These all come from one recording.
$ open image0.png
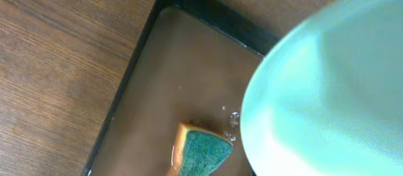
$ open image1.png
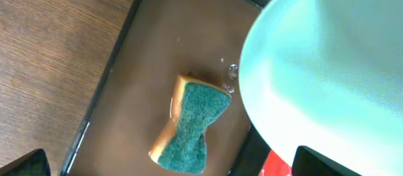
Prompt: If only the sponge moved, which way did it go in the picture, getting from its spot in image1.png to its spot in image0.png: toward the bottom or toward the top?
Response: toward the bottom

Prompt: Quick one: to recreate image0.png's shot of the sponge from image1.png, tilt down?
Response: no

